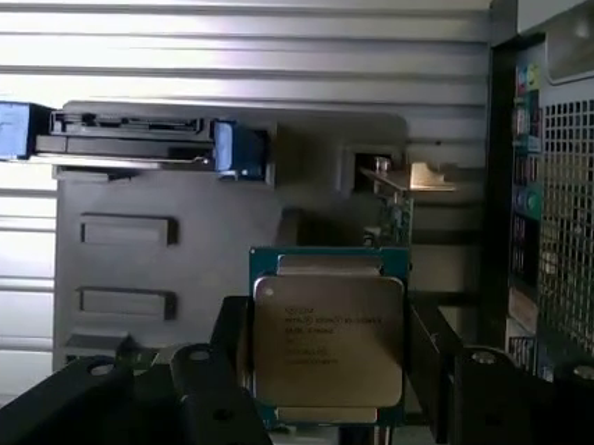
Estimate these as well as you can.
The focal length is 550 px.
For a 0.068 m opening, is the small square silver-topped cpu narrow enough? Answer: Yes
Camera distance of the small square silver-topped cpu? Answer in a sentence. Answer: The camera is separated from the small square silver-topped cpu by 0.145 m.
